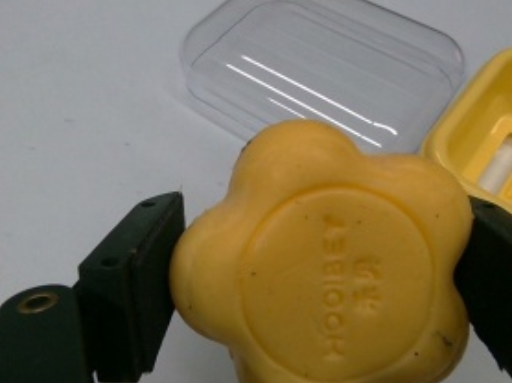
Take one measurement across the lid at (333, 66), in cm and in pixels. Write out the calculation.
Physical size: about 15.5 cm
Edges: (183, 51), (462, 80)
Size in pixels = sqrt((462 - 183)^2 + (80 - 51)^2) = 281 px
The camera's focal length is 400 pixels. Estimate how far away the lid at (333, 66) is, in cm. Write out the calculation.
Depth = focal length * physical size / size in pixels = 400 * 15.5 / 281 = 22.1 cm
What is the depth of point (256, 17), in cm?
24.0
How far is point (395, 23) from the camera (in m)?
0.24
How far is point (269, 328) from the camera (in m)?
0.07
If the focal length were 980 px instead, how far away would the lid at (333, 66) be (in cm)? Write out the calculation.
Depth = focal length * physical size / size in pixels = 980 * 15.5 / 281 = 54.1 cm
